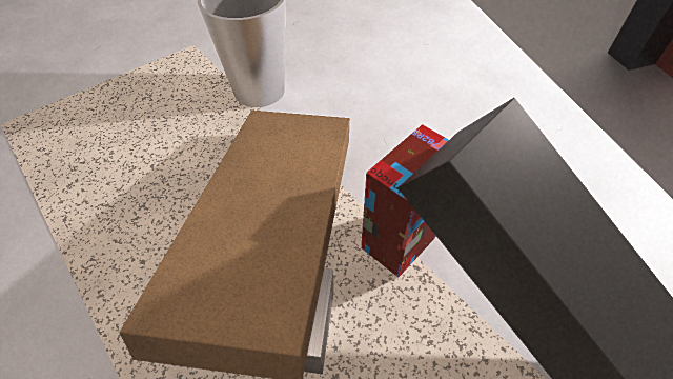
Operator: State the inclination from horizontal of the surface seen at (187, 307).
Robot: approx. 14 deg
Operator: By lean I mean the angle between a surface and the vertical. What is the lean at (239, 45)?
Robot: approx. 6 deg
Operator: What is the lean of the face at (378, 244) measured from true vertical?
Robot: approx. 0 deg
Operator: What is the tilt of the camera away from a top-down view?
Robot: approx. 38 deg
